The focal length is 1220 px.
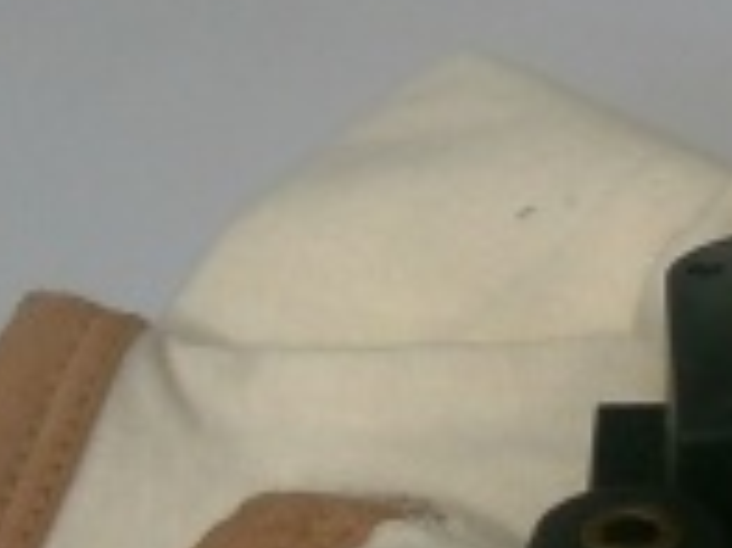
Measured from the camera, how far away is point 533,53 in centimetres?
21.7

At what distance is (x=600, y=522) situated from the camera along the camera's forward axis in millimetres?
74

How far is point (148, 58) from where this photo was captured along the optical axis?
247 millimetres

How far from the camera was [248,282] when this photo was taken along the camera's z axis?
0.198m

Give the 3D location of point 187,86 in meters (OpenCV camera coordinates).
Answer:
(-0.031, -0.035, 0.240)

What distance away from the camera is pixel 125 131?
23.7 cm

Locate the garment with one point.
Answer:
(427, 310)

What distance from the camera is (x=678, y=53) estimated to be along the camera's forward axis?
20.6 cm

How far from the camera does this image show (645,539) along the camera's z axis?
0.073 meters

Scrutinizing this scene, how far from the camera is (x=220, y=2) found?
251 millimetres

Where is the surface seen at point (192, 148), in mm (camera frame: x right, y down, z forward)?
(-29, -22, 229)
